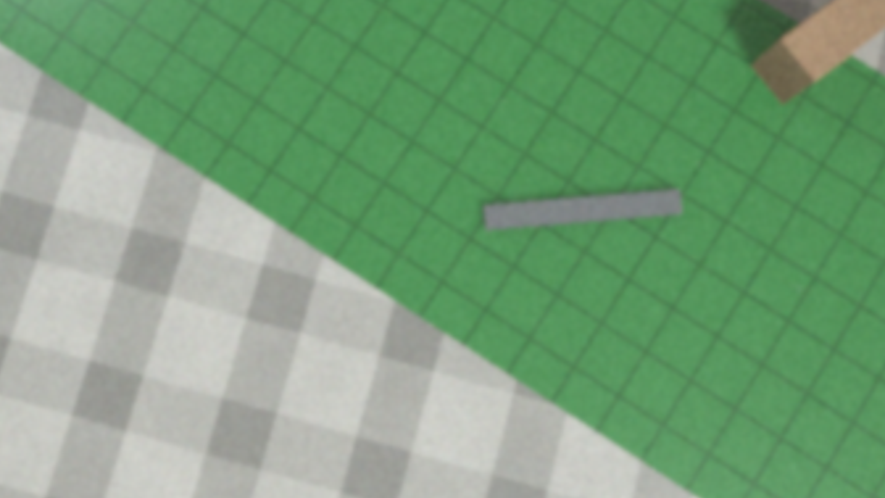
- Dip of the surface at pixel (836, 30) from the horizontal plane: 0°
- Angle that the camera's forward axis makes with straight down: 7°
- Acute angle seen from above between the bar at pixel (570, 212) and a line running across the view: 5°
